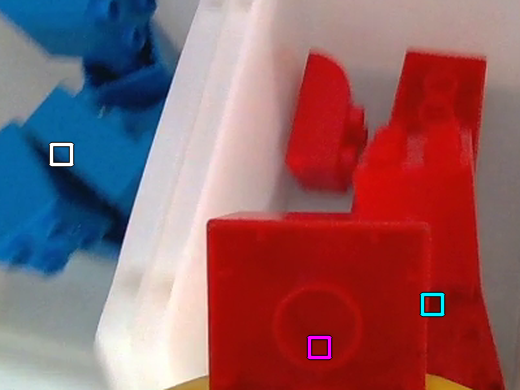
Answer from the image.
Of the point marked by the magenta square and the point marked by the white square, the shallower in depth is the point marked by the magenta square.
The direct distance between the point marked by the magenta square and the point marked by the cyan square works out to 99 millimetres.
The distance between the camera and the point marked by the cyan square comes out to 149 millimetres.
